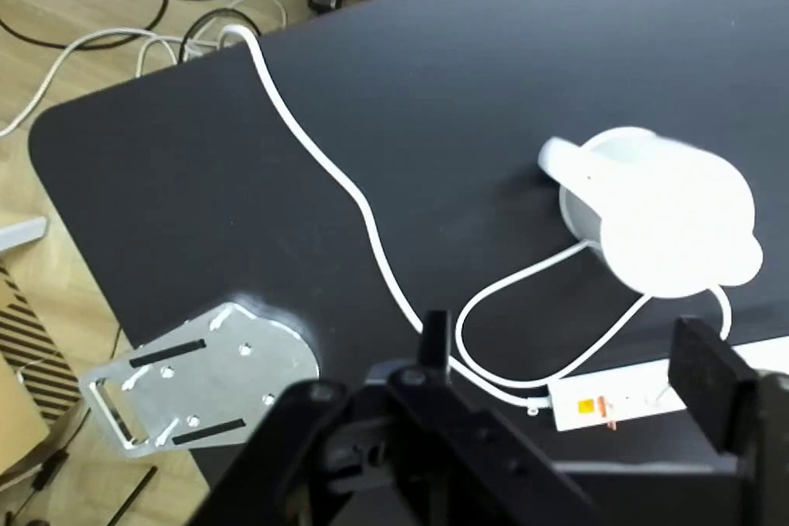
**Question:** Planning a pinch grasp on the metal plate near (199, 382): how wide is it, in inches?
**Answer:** Roughly 6.3 in

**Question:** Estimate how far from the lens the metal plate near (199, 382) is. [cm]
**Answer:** Roughly 67.9 cm

